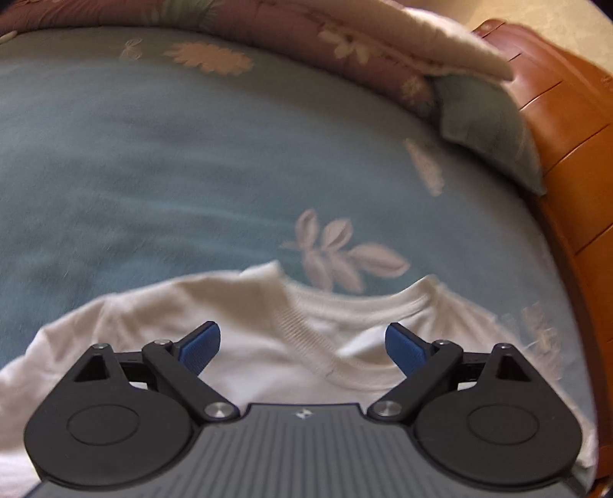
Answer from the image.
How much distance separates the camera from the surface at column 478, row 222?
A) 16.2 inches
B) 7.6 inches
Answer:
A) 16.2 inches
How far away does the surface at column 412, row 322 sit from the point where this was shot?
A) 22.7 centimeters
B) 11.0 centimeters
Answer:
A) 22.7 centimeters
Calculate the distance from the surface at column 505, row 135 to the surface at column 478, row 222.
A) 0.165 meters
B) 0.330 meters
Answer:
B) 0.330 meters
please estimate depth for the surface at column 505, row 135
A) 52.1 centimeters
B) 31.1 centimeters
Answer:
A) 52.1 centimeters
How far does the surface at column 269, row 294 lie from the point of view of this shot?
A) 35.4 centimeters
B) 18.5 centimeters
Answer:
B) 18.5 centimeters
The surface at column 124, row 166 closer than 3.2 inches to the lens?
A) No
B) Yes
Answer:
A) No
